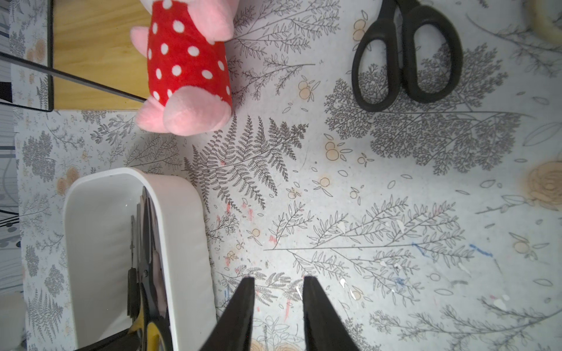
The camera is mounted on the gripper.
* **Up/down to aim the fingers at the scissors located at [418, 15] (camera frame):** up
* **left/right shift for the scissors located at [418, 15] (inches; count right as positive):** +4.0
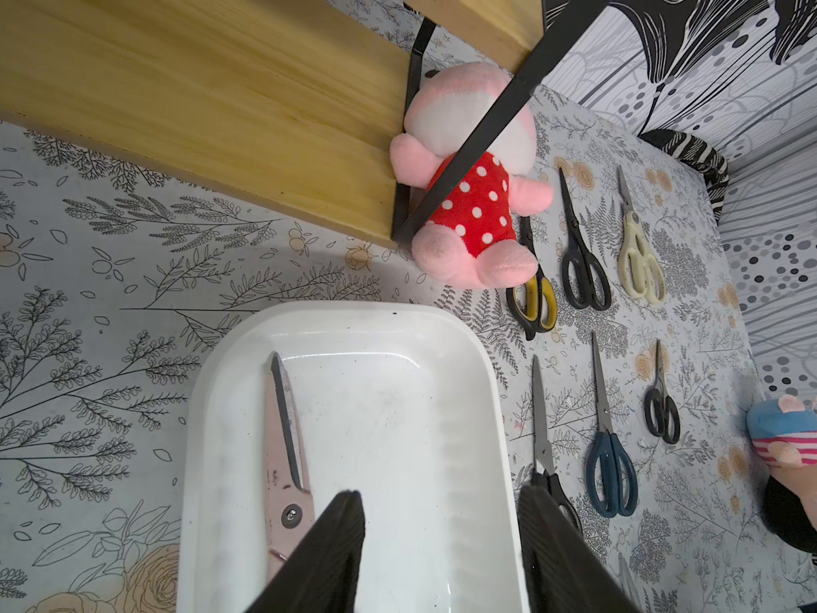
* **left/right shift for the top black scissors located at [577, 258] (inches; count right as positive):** +6.5
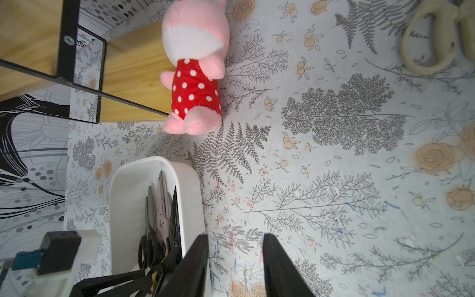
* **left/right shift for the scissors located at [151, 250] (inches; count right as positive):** -6.0
